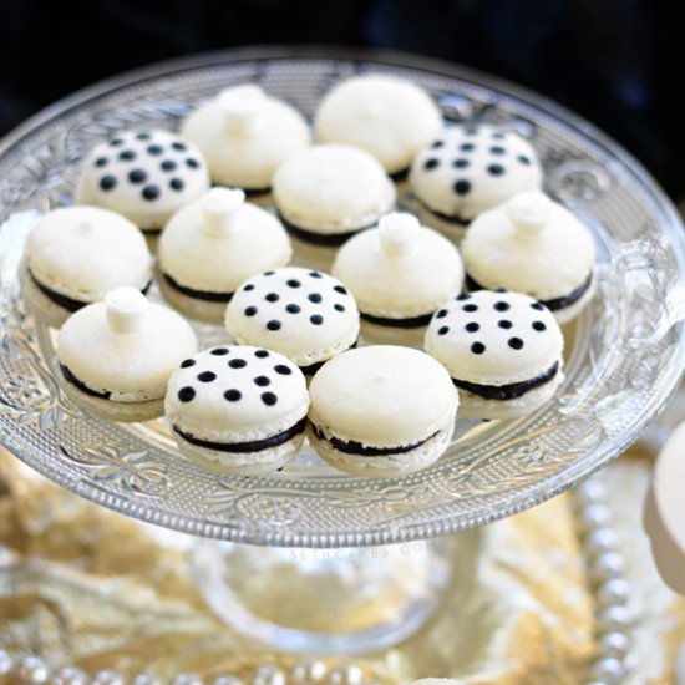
Need depth of the macaron @ <381, 411> from the camera. Roughly is fine.
=> 50 cm, roughly.
Is the dark chocolate ganache filling @ <245, 445> more distant from the camera than 98 cm? (yes/no)
=> no
Length of the straight line joining the point at <416, 458> and the macaron @ <381, 411>? Roughly is fine.
=> Close to 2 cm.
Not the pixel distance, the real one: how far is the polka dot macaron @ <498, 351> from the dark chocolate ganache filling @ <245, 445>? Roughly is fine.
=> Just about 8 cm.
Tell me how far into the scene the polka dot macaron @ <498, 351> sits, measured from the camera. Roughly is fine.
=> It's 52 cm away.
How far does the point at <237, 112> sit from the point at <523, 429>? Roughly is fine.
=> Best guess: 16 cm.
the depth at the point at <523, 429>? Roughly is fine.
=> Roughly 53 cm from the viewpoint.
Say which is nearer to the lens: the point at <416, 458> or the point at <237, 112>.
=> The point at <416, 458> is the nearer one.
